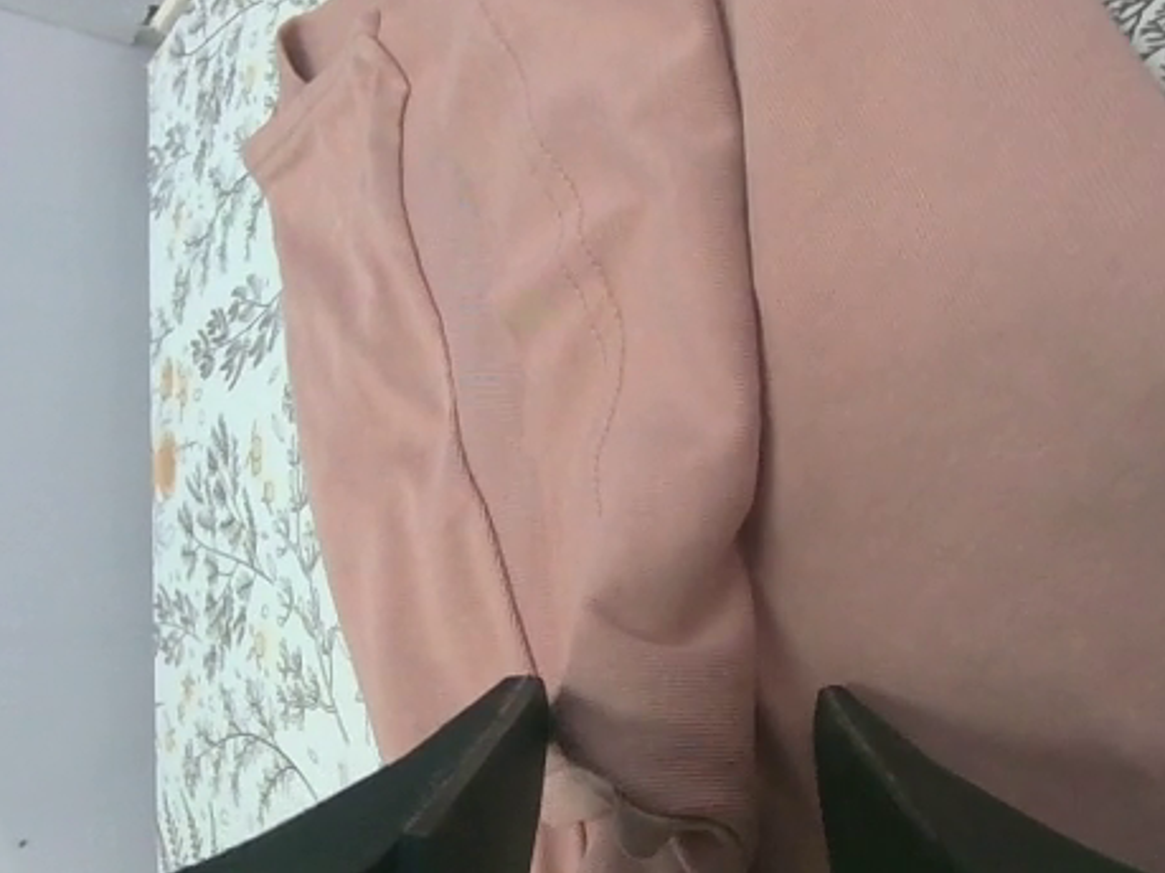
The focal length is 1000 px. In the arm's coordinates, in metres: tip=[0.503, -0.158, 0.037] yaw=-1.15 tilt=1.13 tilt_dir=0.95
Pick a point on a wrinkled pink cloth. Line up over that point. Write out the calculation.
Wrinkled pink cloth: pixel (772, 333)
Spot straight below the gripper: (673, 703)
Gap right in the image ≈ 0.009 m
Gap up in the image ≈ 0.056 m
Image right, in the arm's axes = (cos(yaw), sin(yaw)) = (cos(-1.15), sin(-1.15)) = (0.408, -0.913)
Image up, in the arm's axes = (-sin(yaw), cos(yaw)) = (0.913, 0.408)
Move = gap right × image right + gap up × image up = 0.009 × (0.408, -0.913) + 0.056 × (0.913, 0.408) = (0.055, 0.015) m
Goal = tip + move = (0.503, -0.158) + (0.055, 0.015) = (0.558, -0.143) m
Length of the move = √(0.055² + 0.015²) = 0.057 m
Already lined up (within 0.02 m)? 0.057 ≥ 0.02, so no
